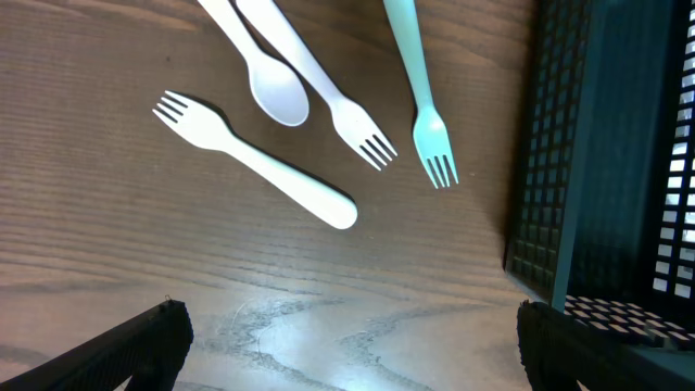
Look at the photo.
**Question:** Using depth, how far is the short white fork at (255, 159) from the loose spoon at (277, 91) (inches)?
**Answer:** 2.0

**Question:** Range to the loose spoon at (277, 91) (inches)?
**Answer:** 9.8

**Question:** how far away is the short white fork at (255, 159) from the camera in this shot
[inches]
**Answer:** 9.8

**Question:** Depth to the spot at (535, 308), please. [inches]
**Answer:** 3.4

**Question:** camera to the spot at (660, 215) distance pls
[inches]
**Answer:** 10.0

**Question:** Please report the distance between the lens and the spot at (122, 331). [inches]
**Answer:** 2.8

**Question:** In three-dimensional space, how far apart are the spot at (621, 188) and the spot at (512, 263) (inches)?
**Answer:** 4.2

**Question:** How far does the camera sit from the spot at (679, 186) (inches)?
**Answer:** 9.6

